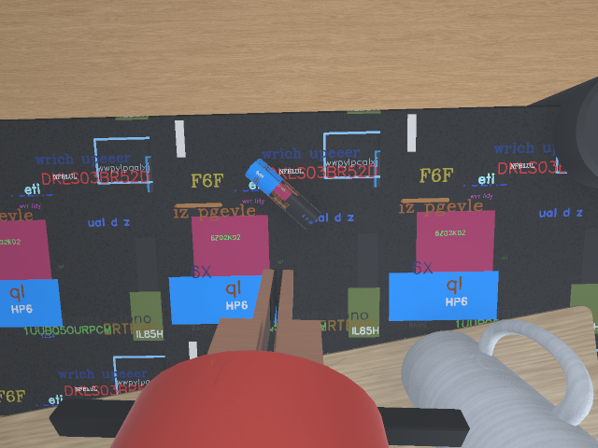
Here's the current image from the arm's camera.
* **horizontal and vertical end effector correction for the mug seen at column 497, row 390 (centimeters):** right by 13 / down by 7
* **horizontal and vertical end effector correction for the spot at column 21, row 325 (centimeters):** left by 24 / down by 10
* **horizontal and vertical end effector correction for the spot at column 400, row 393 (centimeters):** right by 10 / down by 15
